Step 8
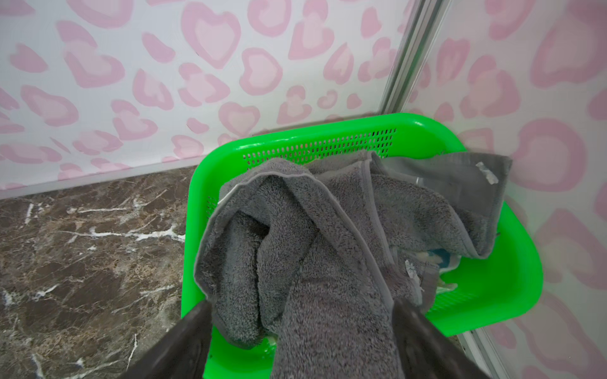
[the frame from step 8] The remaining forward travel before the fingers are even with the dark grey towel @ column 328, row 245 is 10.3 cm.
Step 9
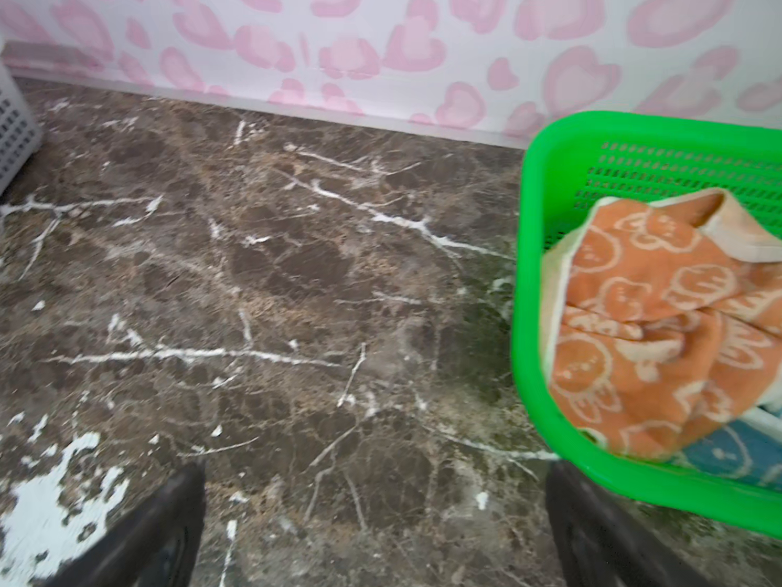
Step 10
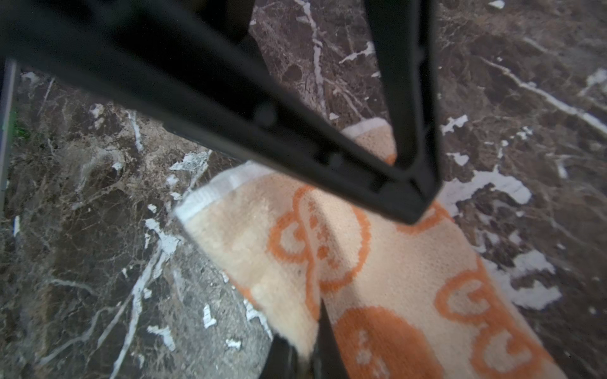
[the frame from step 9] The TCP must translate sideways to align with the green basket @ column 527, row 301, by 10.0 cm to the right.
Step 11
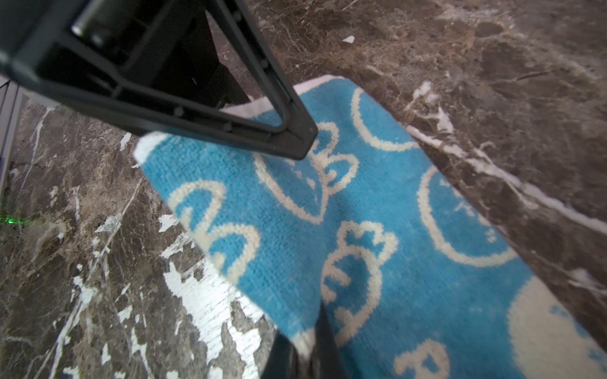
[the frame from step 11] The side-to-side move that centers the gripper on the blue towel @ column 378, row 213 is 4.4 cm to the right.
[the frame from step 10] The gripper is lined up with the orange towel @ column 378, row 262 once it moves 3.8 cm to the right and 1.3 cm up.
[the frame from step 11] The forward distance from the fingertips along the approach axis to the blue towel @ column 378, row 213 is 3.9 cm.
